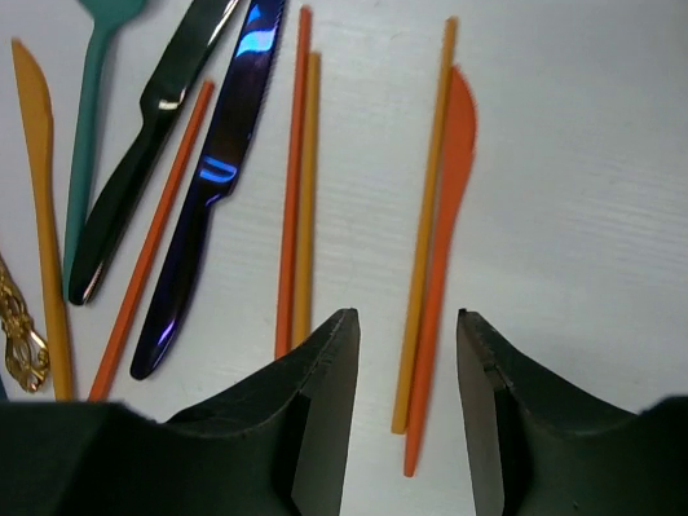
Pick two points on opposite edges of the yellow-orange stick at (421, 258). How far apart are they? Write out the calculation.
Real size ≈ 18.9 cm
Opposite edges: (398, 433), (453, 17)
Apparent size = √((453 − 398)² + (433 − 17)²) = 420 px
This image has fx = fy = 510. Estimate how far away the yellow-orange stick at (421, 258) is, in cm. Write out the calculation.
Distance = focal length × real size / apparent size = 510 × 18.9 / 420 = 22.9 cm
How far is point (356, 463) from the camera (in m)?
0.246
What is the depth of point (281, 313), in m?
0.237
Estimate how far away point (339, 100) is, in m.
0.226
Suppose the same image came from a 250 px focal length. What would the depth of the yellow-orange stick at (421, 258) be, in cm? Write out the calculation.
Distance = focal length × real size / apparent size = 250 × 18.9 / 420 = 11.2 cm
